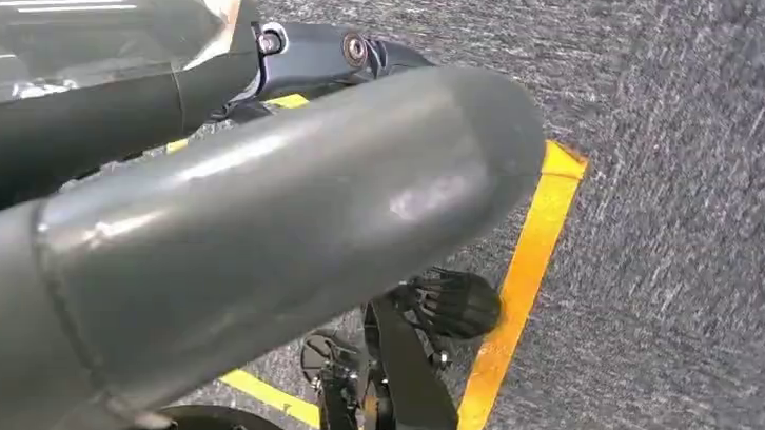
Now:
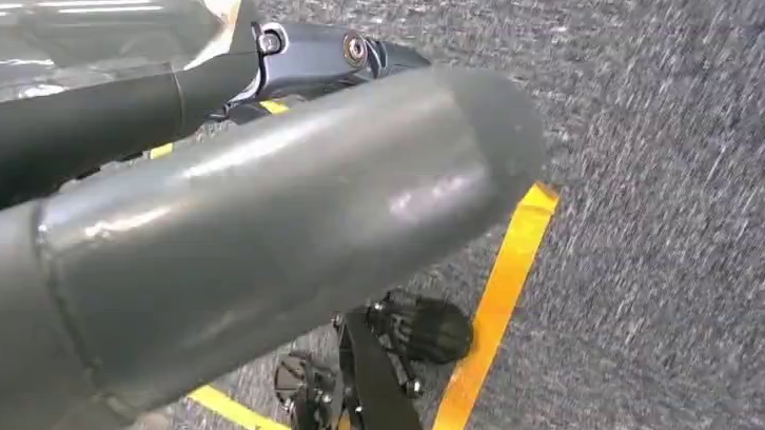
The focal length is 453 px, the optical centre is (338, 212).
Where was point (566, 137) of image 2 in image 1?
[593, 98]
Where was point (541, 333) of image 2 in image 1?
[571, 303]
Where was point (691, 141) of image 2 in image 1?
[732, 94]
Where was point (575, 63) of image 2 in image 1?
[602, 18]
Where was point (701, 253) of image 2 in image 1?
[743, 213]
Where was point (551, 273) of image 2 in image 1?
[581, 241]
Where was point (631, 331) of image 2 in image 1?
[668, 298]
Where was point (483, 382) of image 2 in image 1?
[512, 354]
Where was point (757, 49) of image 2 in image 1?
out of view
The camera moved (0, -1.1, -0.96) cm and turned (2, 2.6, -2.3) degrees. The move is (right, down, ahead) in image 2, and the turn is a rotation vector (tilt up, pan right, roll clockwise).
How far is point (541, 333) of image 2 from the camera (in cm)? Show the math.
Same point in image 1: (571, 303)
Lens distortion: small
With the camera's turn undone = (571, 303) rotated by (-2, -2.6, 2.3) degrees = (543, 326)
Disparity in y = 326 - 333 = -7 px, too small to triangulate
Depth: about 55.5 cm
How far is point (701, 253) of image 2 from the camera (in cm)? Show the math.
Same point in image 1: (743, 213)
Lens distortion: small
With the camera's turn undone = (743, 213) rotated by (-2, -2.6, 2.3) degrees = (707, 244)
Disparity in y = 244 - 253 = -9 px, too small to triangulate
Depth: about 48.8 cm
